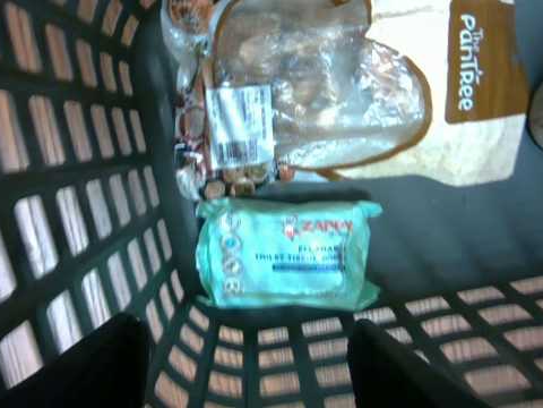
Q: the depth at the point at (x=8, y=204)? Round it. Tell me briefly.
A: Roughly 4 inches from the viewpoint.
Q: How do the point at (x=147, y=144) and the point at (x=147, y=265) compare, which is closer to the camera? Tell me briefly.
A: the point at (x=147, y=265)
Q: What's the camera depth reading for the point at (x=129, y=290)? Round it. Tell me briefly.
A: Somewhere near 7 inches.
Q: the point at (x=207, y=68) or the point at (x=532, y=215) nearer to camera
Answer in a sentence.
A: The point at (x=207, y=68) is closer to the camera.
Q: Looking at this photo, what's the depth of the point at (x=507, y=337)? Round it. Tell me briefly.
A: 9 inches, roughly.
